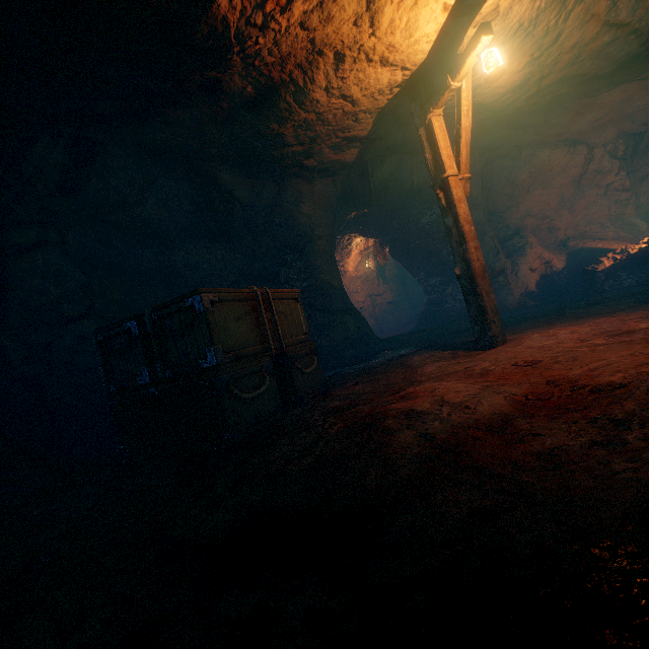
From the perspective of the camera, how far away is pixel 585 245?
1226cm

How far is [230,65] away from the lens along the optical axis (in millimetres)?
4223

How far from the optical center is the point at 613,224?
41.5 ft

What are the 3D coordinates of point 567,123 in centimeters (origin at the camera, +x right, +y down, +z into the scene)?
(726, -601, 970)

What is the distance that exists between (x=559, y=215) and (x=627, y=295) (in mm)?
7474

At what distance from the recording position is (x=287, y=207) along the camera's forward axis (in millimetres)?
8453

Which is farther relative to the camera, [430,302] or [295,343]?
[430,302]

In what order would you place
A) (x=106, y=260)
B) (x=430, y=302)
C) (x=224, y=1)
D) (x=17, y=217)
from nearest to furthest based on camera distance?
(x=224, y=1), (x=17, y=217), (x=106, y=260), (x=430, y=302)

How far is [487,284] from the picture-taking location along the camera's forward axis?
520 cm

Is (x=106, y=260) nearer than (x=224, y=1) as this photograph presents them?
No

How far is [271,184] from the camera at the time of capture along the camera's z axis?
8.25 meters

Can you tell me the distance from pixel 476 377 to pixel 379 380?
1598 mm

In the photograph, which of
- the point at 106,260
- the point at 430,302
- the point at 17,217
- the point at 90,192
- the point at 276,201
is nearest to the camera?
the point at 17,217

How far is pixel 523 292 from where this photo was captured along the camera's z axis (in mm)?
11305

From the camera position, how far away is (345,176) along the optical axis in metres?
8.72

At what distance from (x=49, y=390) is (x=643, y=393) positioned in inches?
292

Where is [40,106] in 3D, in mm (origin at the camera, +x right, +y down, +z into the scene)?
(-4092, -3129, 4668)

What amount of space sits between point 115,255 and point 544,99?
32.8ft

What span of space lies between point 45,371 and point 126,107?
14.9 ft

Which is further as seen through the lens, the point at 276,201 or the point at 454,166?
the point at 276,201

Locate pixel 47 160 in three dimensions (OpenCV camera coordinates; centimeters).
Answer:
(-444, -262, 519)

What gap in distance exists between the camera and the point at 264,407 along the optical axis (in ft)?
12.8

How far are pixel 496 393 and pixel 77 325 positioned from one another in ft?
23.0
